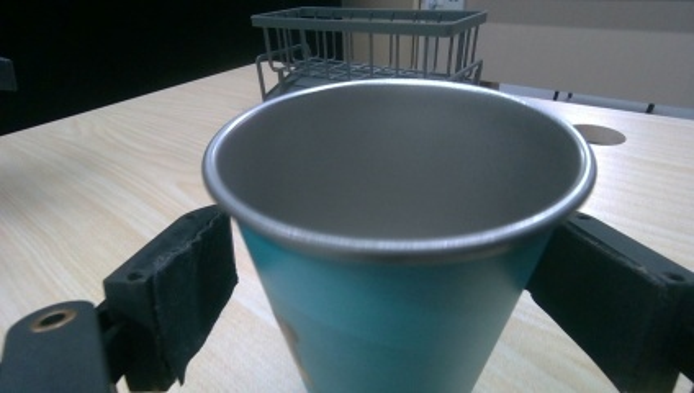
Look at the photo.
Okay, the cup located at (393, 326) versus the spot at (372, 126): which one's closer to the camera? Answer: the cup located at (393, 326)
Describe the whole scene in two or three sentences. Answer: A gripper with dark jaws on either side of a teal cup with a silver rim is seen over a light wood-grain table. Behind the cup stands a grey wire rack, and there is a round hole in the tabletop to the right. The background is dark on the left and beige on the right.
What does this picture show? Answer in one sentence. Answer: A teal metal cup sits between the dark jaws of a gripper above a light wood table, with a grey wire rack behind it.
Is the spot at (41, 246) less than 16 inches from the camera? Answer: yes
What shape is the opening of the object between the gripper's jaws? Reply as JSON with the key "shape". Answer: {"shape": "round"}
